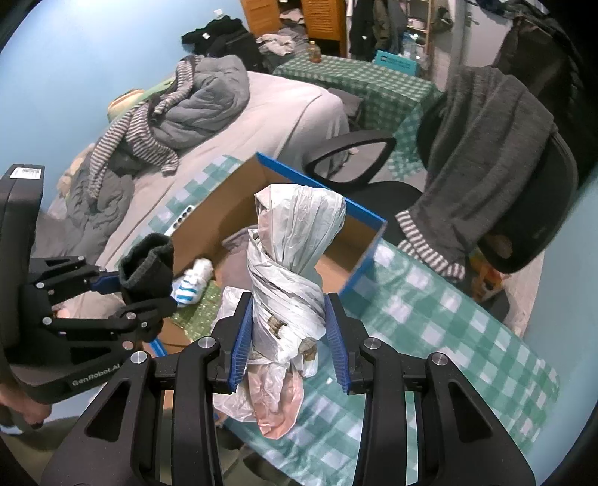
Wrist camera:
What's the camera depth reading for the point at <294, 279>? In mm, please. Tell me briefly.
The point at <294, 279> sits 102 millimetres from the camera.
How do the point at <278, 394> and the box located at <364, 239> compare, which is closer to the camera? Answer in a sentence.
Of the box located at <364, 239> and the point at <278, 394>, the one nearer the lens is the point at <278, 394>.
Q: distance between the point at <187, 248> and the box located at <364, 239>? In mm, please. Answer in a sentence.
The straight-line distance between the point at <187, 248> and the box located at <364, 239> is 266 millimetres.
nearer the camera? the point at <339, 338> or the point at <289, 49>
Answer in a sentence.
Comparing how far the point at <339, 338> and the point at <289, 49> are from the camera, the nearer is the point at <339, 338>.
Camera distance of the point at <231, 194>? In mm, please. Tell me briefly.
The camera depth at the point at <231, 194> is 355 millimetres.
